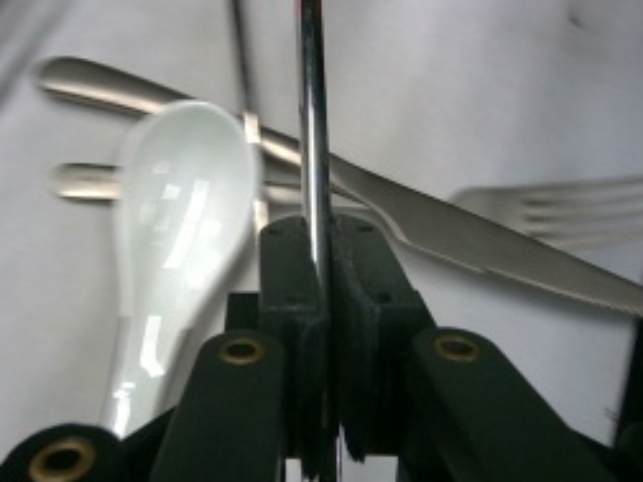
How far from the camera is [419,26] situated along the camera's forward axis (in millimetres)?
216

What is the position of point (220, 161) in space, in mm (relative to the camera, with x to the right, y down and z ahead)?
(-34, -26, 180)

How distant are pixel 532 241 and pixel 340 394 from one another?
116 millimetres

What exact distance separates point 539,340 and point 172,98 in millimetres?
145

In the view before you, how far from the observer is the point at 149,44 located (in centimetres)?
19.9

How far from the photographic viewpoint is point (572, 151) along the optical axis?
205 mm

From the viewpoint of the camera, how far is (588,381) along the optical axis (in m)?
0.18

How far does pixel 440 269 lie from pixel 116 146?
0.383 ft

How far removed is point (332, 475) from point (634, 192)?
166 millimetres

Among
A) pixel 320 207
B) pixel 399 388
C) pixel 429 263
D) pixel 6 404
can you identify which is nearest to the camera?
pixel 399 388

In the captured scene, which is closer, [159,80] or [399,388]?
[399,388]

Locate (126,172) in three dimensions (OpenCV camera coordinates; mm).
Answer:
(-66, -23, 180)

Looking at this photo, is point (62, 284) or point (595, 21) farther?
point (595, 21)

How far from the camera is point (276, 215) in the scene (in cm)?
18.2

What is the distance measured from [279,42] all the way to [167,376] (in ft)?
0.42

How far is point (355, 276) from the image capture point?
86 mm

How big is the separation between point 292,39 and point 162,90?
0.176ft

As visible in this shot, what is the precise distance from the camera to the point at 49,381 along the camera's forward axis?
15.9cm

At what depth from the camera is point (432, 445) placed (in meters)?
0.07

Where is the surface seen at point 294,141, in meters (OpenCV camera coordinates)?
(-0.009, -0.033, 0.185)

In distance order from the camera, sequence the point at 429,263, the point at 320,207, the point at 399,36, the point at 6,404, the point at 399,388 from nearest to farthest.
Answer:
the point at 399,388
the point at 320,207
the point at 6,404
the point at 429,263
the point at 399,36

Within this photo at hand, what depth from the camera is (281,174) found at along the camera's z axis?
0.600ft

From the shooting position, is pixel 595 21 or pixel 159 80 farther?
pixel 595 21
